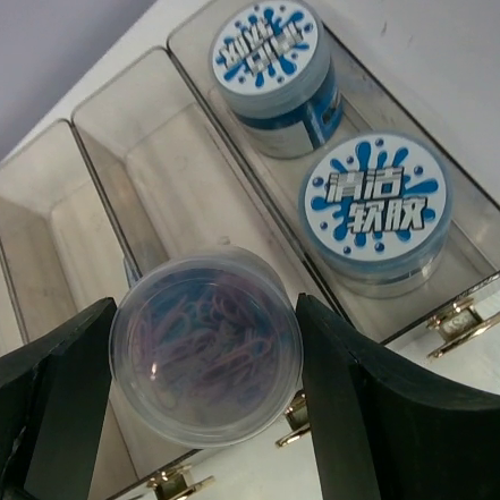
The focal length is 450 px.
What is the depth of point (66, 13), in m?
0.364
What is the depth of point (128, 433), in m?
0.278
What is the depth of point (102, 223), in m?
0.333
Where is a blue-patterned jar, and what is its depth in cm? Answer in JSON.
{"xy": [272, 69], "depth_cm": 22.6}
